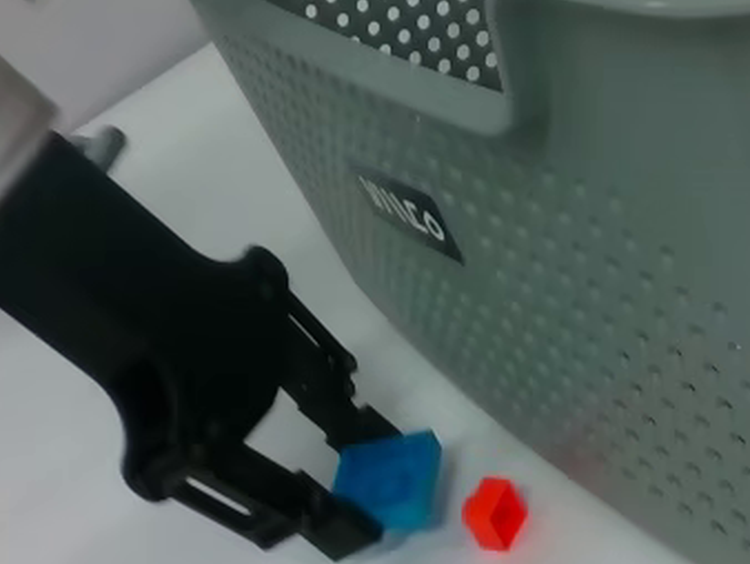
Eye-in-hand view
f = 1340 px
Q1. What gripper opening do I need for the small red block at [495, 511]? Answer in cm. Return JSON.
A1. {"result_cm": 1.8}

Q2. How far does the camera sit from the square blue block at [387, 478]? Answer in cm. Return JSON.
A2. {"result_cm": 40.8}

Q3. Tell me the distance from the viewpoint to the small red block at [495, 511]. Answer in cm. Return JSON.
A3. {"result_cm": 38.6}

